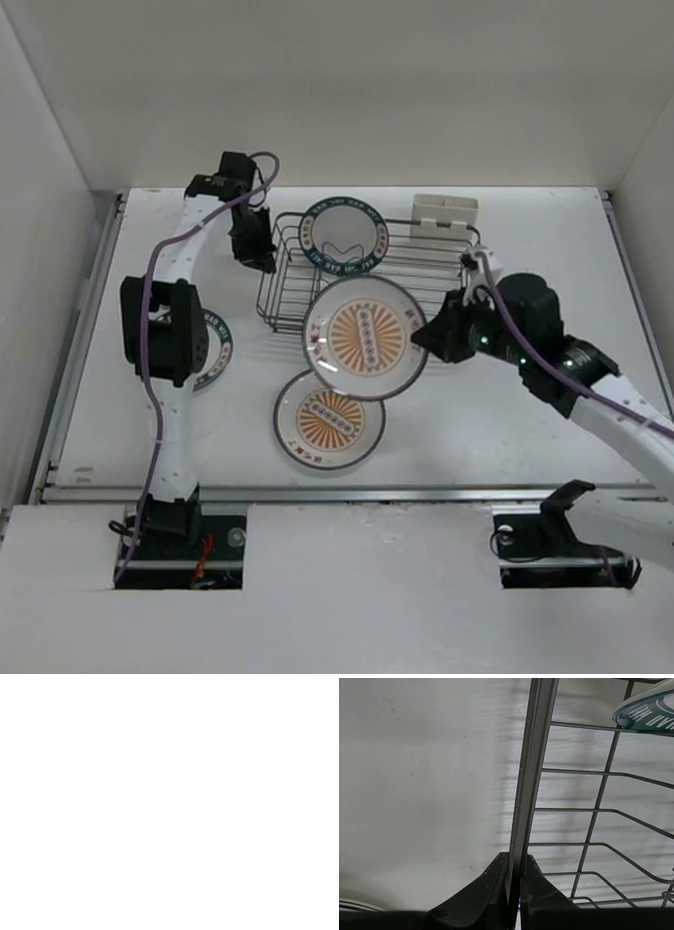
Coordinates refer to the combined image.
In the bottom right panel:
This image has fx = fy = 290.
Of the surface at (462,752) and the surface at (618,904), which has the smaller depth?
surface at (462,752)
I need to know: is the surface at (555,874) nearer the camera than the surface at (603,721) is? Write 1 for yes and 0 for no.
0
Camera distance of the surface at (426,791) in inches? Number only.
8.0
